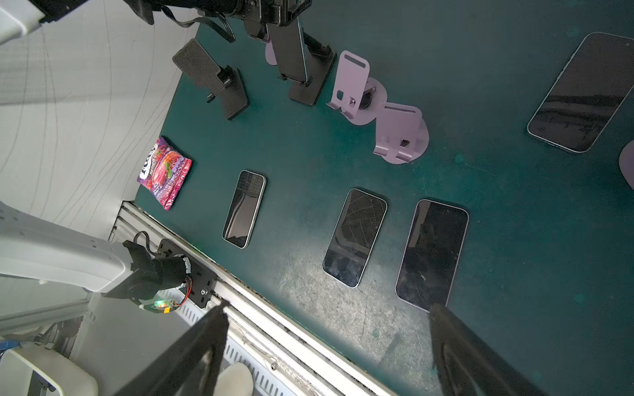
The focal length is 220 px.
Distance from the jaw tips to the phone located at 364,209 along the approach axis?
1: 116.7 cm
2: 26.3 cm
3: 12.5 cm
4: 55.4 cm
2: 26.3 cm
Is the phone located at 364,209 sitting left or right of the fingertips?
1: right
2: left
1: right
